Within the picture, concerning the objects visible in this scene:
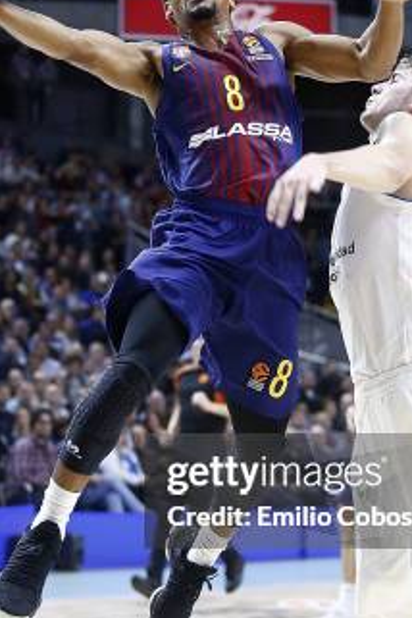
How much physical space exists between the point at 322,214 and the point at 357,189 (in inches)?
749

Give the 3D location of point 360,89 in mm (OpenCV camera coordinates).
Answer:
(2513, -3559, 27855)

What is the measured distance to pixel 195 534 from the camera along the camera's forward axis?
536cm

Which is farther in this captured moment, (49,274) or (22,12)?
(49,274)

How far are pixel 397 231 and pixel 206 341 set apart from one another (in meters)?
0.66

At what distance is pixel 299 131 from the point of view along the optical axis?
5448mm

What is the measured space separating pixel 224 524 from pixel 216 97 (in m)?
1.29

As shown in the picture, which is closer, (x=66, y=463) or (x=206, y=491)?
(x=66, y=463)

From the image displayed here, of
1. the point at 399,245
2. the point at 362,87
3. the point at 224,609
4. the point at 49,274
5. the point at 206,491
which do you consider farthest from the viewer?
the point at 362,87

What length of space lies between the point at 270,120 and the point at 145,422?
11.1m

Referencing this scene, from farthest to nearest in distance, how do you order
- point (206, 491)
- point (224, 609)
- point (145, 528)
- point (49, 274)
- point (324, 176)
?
point (49, 274), point (145, 528), point (224, 609), point (206, 491), point (324, 176)

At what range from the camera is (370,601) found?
512 centimetres

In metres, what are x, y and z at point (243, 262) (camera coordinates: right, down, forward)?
(0.11, -0.13, 5.02)

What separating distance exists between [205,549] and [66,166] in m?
17.9

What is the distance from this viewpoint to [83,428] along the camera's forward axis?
4.74 meters

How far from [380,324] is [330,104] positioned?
76.3 ft

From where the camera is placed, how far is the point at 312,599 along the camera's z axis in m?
13.2

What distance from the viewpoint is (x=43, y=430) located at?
47.7 feet

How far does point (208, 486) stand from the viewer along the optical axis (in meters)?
7.12

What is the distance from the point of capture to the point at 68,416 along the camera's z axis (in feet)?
51.4

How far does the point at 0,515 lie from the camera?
1427 centimetres

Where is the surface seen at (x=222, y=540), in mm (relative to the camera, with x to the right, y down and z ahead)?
(49, 697, 5201)

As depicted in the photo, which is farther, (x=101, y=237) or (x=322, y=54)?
(x=101, y=237)
